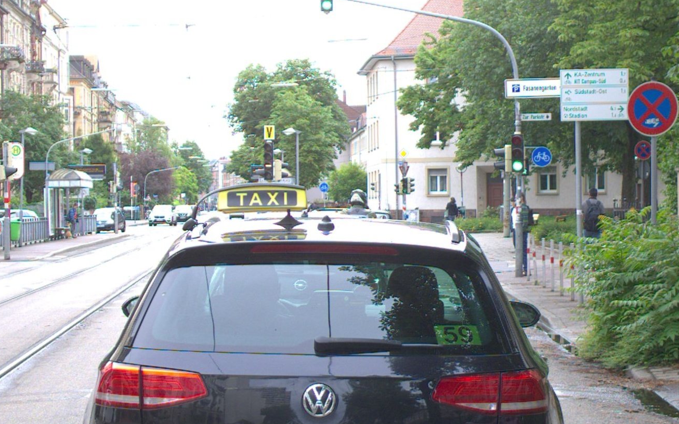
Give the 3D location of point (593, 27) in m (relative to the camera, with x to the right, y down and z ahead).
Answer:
(6.60, -4.74, 46.26)

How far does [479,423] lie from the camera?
5771mm

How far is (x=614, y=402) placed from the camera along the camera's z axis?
48.6 feet

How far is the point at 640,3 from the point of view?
45.0 metres

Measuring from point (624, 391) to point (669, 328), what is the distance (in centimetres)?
173

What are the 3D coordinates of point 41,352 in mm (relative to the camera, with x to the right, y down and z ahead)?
(-3146, 1472, 18776)

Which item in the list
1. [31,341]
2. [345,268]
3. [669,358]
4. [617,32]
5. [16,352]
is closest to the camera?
[345,268]

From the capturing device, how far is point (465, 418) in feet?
18.9

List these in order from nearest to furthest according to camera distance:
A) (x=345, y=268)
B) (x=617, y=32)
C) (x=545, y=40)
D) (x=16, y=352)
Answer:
(x=345, y=268)
(x=16, y=352)
(x=617, y=32)
(x=545, y=40)

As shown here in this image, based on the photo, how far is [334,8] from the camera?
3792 cm

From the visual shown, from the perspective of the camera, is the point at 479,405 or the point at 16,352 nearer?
the point at 479,405

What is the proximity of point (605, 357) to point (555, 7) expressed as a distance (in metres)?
38.1

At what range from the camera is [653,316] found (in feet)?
58.9

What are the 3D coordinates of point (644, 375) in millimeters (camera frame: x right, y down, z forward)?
(2872, 1526, 16760)

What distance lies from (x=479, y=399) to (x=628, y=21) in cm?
4013

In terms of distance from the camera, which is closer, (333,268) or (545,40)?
(333,268)

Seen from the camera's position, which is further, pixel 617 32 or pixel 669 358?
pixel 617 32

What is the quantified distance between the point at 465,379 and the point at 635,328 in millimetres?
12402

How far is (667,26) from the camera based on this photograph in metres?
45.4

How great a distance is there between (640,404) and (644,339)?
2705mm

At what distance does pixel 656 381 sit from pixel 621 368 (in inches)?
47.4

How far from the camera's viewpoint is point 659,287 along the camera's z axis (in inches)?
702

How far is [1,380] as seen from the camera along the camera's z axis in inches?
609
